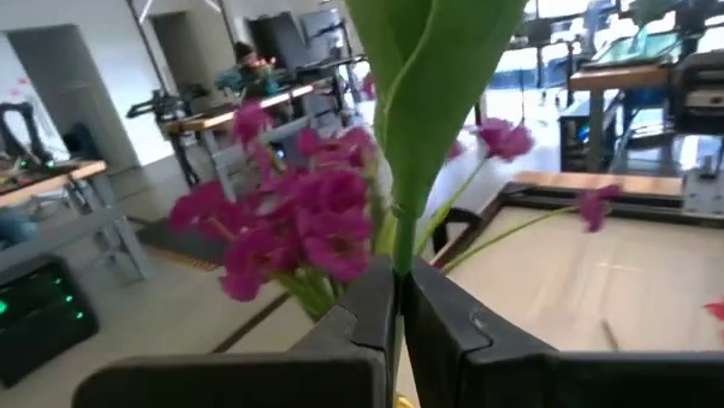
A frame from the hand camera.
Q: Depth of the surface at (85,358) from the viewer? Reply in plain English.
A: The distance between the camera and the surface at (85,358) comes out to 1.92m.
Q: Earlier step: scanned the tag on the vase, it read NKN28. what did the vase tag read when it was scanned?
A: NKN28
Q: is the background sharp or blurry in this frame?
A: Blurry
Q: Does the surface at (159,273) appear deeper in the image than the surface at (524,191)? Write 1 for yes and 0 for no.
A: 1
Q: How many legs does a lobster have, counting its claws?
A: A lobster has ten legs, counting its claws.
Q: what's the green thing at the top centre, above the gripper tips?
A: A large green leaf
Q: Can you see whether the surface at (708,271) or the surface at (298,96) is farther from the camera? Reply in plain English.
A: In this photo, of the surface at (708,271) and the surface at (298,96), the more distant one is the surface at (298,96).
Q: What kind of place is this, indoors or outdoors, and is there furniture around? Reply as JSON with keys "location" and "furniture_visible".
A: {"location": "indoors", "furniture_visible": true}
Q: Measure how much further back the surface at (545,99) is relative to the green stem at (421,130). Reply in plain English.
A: The camera's distance to the surface at (545,99) is greater than its distance to the green stem at (421,130) by 3.56m.
